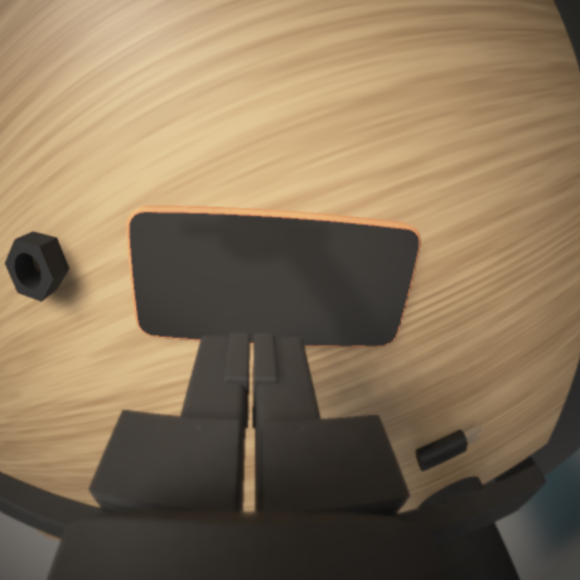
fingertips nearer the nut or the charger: the nut
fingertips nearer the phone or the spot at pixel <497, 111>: the phone
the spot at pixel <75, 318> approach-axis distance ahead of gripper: 0.07 metres
